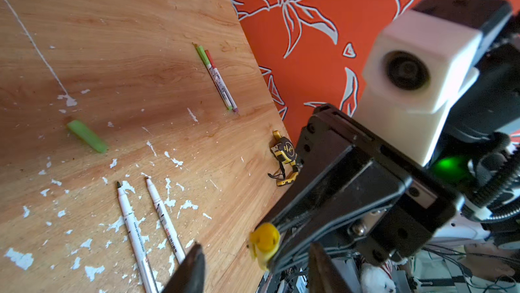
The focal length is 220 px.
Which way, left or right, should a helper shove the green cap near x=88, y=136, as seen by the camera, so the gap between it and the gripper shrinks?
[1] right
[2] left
1
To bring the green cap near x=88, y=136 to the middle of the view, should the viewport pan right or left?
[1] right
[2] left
2
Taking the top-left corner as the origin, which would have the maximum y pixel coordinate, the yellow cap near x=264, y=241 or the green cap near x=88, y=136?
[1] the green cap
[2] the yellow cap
2
